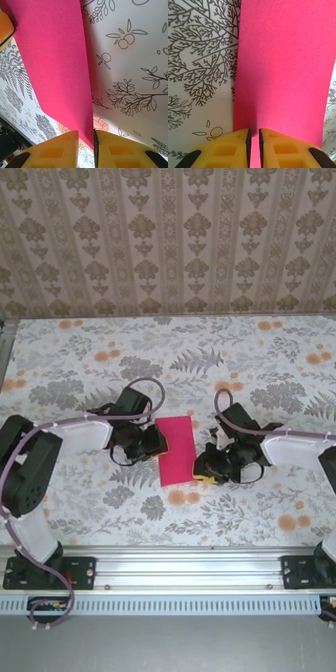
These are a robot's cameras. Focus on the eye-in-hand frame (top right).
teleop check: sideways distance from claw to the sheet at 285,63, in cm?
2.0 centimetres right
What's the z-distance of the sheet at 285,63 from the camera, in cm?
9.0 centimetres
Please tell me if, in the camera image, the end effector must shift up or down to be aimed at the sheet at 285,63.
Up
